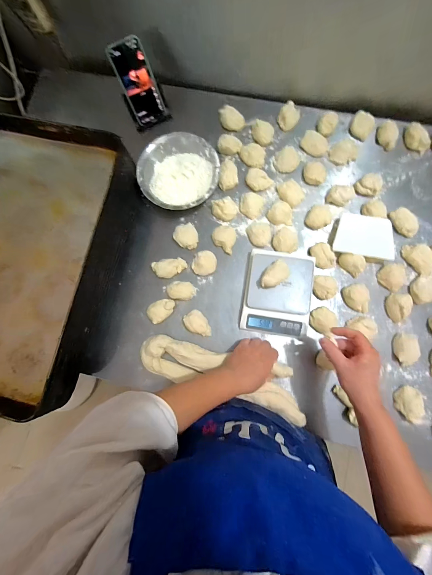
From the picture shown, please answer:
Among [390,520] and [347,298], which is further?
[347,298]

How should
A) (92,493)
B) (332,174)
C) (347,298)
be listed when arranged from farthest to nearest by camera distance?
(332,174), (347,298), (92,493)

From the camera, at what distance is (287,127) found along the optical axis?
0.665m

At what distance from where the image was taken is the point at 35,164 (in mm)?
623

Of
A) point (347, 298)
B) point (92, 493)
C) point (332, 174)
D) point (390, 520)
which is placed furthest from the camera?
point (332, 174)

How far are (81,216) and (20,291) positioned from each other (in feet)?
0.704

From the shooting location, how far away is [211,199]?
642 millimetres

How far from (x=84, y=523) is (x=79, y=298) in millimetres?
410

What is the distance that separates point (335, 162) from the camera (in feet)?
2.134

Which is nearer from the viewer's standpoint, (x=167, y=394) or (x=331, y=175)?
(x=167, y=394)

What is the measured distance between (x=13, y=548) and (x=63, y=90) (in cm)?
97.5

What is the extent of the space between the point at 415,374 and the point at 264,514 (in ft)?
1.786

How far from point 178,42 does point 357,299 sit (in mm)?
777

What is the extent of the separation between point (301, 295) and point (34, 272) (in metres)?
0.595

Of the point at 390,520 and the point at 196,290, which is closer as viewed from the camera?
the point at 390,520

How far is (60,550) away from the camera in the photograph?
0.542 ft

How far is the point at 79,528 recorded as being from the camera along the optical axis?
18.3cm

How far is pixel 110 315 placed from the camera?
63.2 centimetres

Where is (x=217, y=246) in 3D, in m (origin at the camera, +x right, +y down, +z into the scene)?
(0.003, -0.098, 0.631)

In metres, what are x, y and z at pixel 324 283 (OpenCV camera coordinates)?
(0.240, -0.010, 0.580)

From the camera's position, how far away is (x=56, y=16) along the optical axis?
622mm

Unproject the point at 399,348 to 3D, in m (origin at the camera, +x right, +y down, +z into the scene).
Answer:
(0.396, 0.133, 0.562)

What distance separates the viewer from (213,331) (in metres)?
0.613
